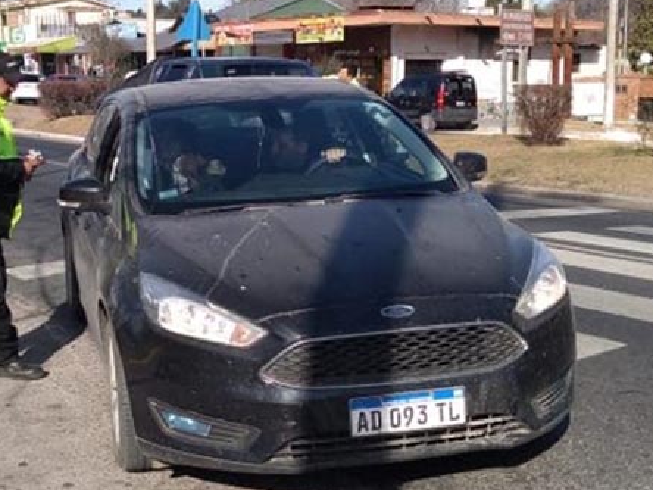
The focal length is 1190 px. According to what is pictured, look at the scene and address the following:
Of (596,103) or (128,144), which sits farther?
(596,103)

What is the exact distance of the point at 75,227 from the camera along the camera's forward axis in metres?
6.94

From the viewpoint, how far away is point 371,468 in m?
4.89

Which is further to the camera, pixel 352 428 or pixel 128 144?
pixel 128 144

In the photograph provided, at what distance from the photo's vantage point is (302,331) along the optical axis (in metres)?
4.17

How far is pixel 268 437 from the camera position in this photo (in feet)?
13.7

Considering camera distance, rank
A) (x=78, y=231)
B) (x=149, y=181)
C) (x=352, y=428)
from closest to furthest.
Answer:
1. (x=352, y=428)
2. (x=149, y=181)
3. (x=78, y=231)

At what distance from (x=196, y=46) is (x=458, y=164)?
20.4 meters

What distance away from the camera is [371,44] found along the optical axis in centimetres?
4586

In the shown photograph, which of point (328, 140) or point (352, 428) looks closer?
point (352, 428)

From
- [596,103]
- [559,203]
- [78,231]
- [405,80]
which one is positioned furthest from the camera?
[596,103]

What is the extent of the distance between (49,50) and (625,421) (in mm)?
73514

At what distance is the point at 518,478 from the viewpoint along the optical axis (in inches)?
187

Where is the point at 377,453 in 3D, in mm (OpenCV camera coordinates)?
(176, 737, 4257)

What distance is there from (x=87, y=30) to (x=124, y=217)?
62.8 meters

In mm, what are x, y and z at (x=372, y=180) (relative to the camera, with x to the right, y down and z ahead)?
(213, -302, 5582)

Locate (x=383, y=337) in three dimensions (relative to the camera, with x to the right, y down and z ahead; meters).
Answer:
(0.19, 0.32, 4.19)

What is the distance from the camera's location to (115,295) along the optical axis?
4742 millimetres

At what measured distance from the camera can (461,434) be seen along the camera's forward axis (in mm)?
4356

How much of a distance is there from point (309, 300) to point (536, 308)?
89 centimetres

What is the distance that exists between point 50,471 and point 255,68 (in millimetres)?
11747

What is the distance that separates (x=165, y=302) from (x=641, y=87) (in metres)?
41.0

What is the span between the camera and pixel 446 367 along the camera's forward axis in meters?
4.29
